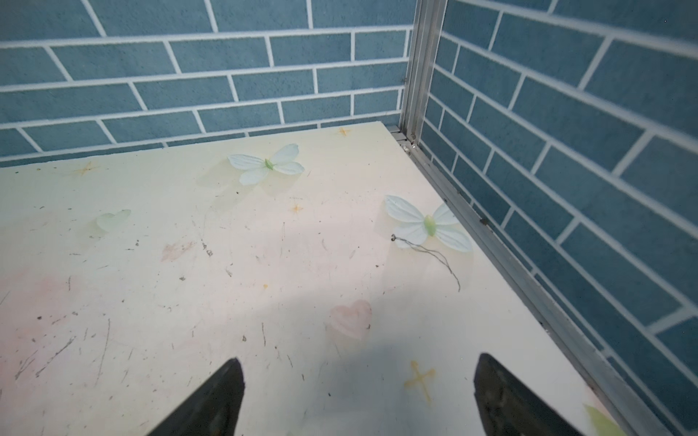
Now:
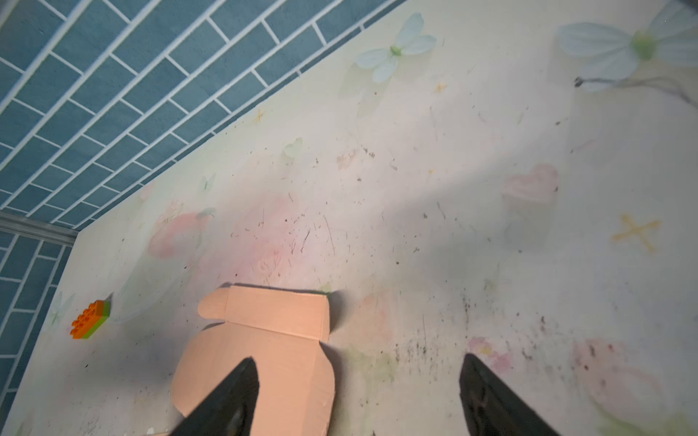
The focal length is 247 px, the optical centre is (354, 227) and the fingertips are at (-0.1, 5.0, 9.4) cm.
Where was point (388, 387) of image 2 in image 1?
out of view
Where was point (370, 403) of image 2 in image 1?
out of view
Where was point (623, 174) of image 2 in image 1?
[415, 322]
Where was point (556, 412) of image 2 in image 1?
out of view
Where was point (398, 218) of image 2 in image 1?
[211, 337]
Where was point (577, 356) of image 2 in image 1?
out of view
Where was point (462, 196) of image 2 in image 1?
[289, 320]
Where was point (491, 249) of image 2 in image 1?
[302, 390]
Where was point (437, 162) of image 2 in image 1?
[275, 278]
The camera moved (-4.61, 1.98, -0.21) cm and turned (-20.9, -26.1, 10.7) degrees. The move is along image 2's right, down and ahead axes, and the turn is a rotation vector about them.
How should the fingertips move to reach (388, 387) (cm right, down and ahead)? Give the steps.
In image 1: out of view, so can't triangulate
Estimated depth ≈ 19.8 cm
Right of the camera ≈ 2.6 cm
Down from the camera ≈ 12.0 cm
From the fingertips = (right, down, depth) - fingertips = (2.6, 12.0, 19.8) - (-0.1, 5.0, 9.4) = (2.7, 7.0, 10.4) cm
If I closed now, would that point be between the fingertips? no
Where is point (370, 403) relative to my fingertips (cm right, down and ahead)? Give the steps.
In image 1: out of view, so can't triangulate
Estimated depth ≈ 20.0 cm
Right of the camera ≈ 1.3 cm
Down from the camera ≈ 13.3 cm
From the fingertips = (right, down, depth) - fingertips = (1.3, 13.3, 20.0) - (-0.1, 5.0, 9.4) = (1.4, 8.3, 10.6) cm
If I closed now, would that point be between the fingertips? no
